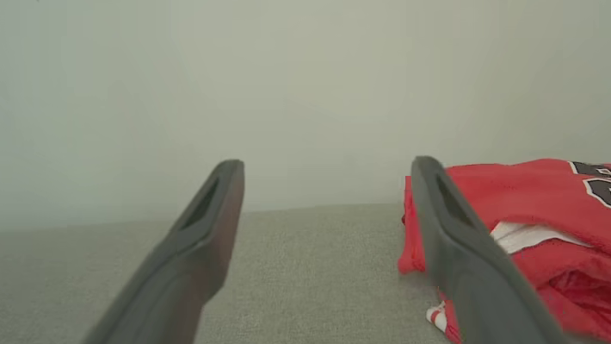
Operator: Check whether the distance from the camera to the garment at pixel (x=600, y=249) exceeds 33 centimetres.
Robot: no
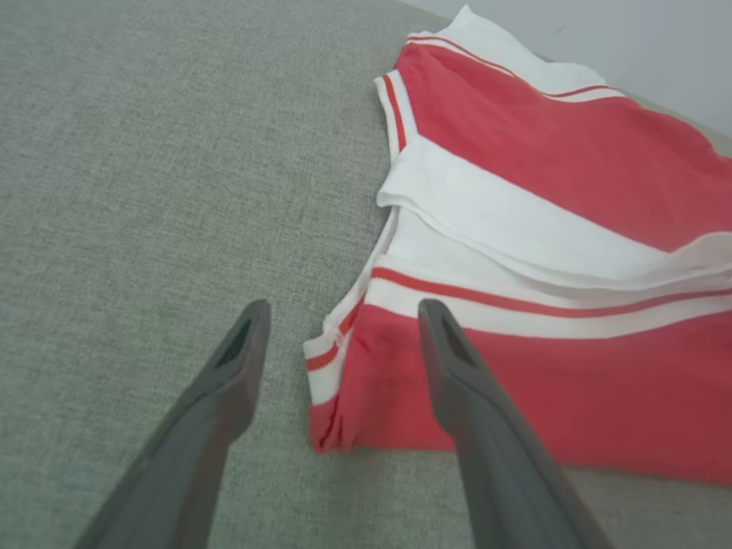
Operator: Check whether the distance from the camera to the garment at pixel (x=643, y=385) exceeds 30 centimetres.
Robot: no
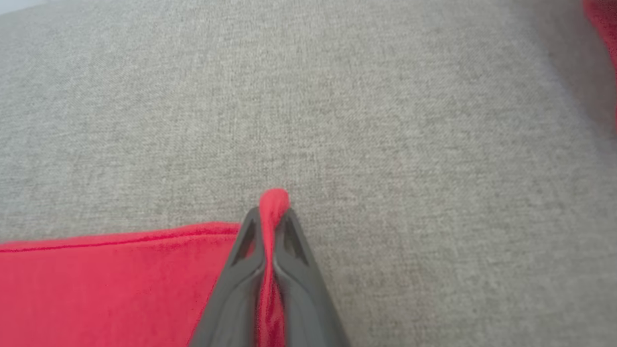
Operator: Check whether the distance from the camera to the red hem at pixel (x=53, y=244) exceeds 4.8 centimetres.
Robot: yes
